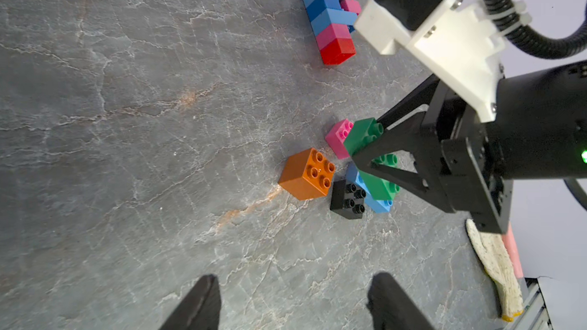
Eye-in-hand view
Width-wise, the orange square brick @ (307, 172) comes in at 4.7 centimetres.
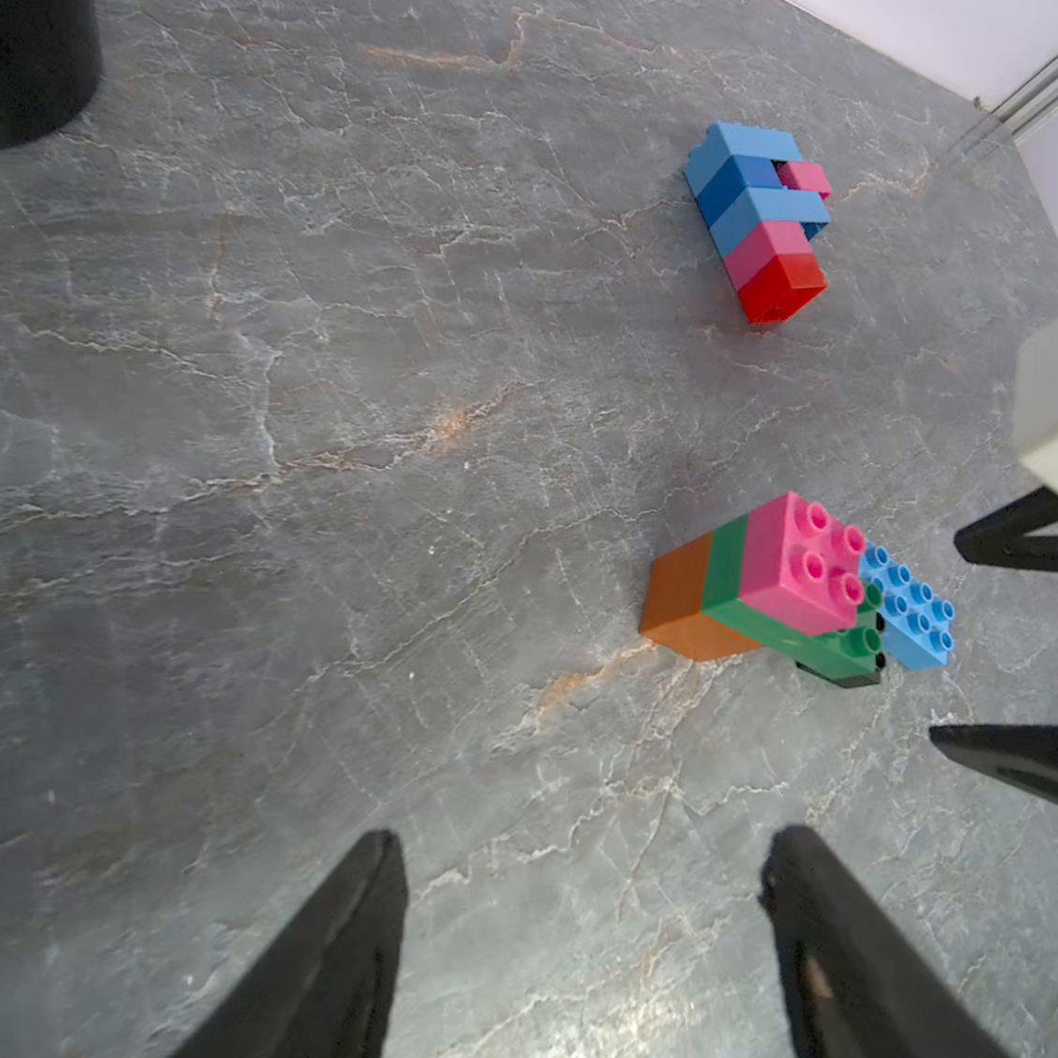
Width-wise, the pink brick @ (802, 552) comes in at 4.2 centimetres.
